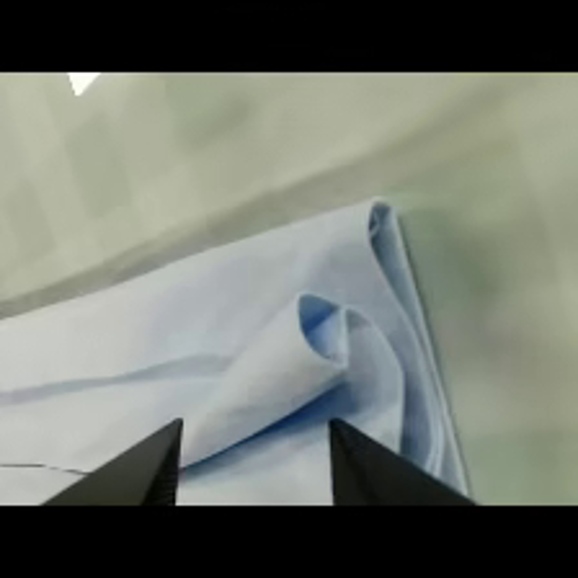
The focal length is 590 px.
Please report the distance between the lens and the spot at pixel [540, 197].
0.151 m
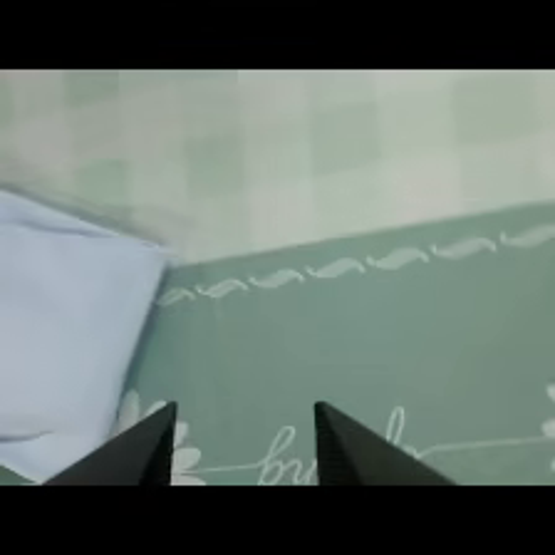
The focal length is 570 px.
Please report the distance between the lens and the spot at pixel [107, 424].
0.385 m
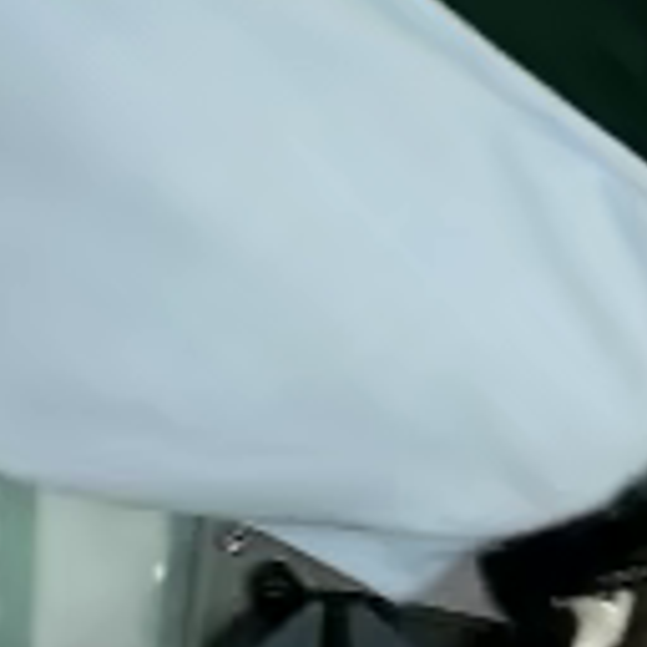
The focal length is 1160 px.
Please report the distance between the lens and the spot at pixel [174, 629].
0.439 m
